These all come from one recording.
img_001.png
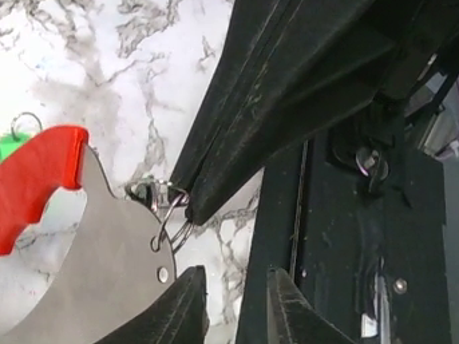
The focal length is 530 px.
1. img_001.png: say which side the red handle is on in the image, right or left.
left
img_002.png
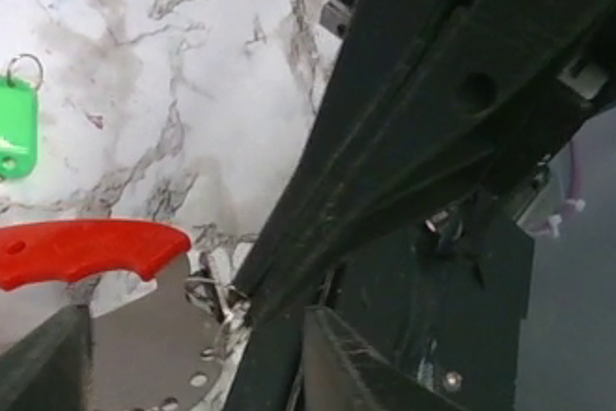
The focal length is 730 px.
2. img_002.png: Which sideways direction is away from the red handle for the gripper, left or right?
right
